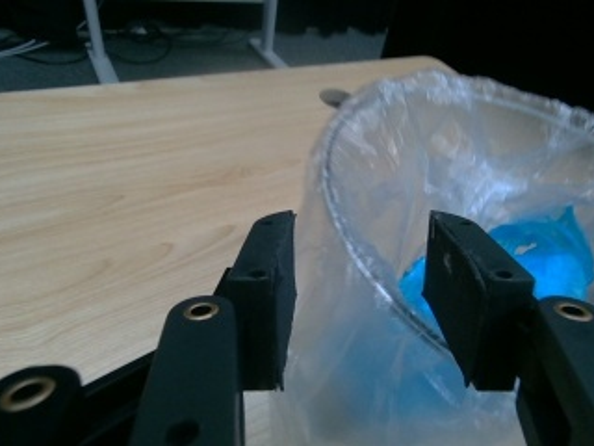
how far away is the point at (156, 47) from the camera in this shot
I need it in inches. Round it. Approximately 74in
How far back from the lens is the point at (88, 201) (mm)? Approximately 319mm
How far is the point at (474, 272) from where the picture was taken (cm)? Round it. Approximately 7cm
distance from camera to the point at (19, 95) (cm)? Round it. Approximately 40cm
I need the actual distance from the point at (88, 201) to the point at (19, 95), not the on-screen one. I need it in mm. Approximately 167mm
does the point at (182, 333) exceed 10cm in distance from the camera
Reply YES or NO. NO
